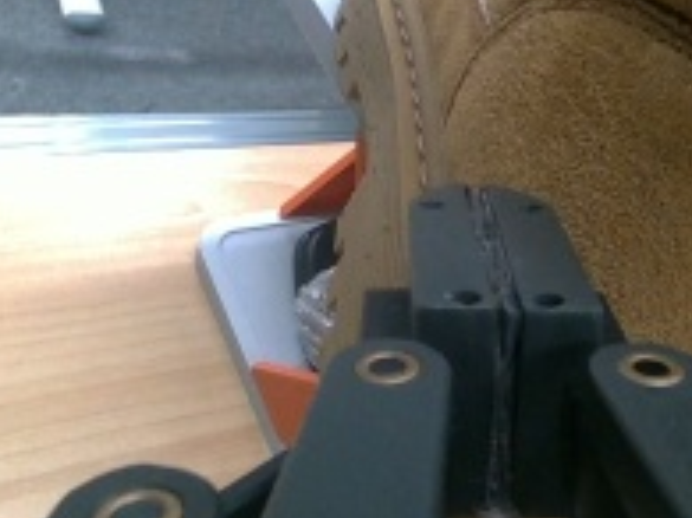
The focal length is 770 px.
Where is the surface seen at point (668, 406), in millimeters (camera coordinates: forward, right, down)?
(68, 30, 14)

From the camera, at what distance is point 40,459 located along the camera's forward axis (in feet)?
0.999

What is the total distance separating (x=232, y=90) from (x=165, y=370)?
115.0cm

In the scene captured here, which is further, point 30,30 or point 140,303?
point 30,30

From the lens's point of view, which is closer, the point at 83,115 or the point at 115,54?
the point at 83,115

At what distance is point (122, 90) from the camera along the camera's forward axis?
134.0 cm

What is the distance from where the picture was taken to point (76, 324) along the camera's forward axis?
345 millimetres

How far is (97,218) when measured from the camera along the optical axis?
382 mm

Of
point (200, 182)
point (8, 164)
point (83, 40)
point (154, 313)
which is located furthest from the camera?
point (83, 40)

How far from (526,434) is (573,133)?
0.063 m

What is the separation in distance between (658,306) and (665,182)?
0.021m

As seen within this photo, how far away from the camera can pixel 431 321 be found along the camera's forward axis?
0.277ft

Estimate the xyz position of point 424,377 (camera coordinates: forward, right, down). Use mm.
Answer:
(74, 8, 11)

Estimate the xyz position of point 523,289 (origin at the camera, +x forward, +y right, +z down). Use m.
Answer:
(0.087, 0.021, 0.003)

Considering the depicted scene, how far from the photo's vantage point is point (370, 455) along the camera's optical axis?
64mm

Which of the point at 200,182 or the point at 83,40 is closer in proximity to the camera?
the point at 200,182

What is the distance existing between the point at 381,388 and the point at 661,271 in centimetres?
7.5

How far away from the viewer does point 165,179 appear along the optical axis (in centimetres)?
41.1

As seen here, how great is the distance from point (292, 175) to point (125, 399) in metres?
0.165

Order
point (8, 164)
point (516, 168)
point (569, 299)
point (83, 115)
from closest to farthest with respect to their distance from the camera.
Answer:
point (569, 299)
point (516, 168)
point (8, 164)
point (83, 115)

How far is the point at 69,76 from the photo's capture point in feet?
4.327

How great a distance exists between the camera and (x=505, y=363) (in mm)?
87

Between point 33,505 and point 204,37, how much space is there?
1.310 m
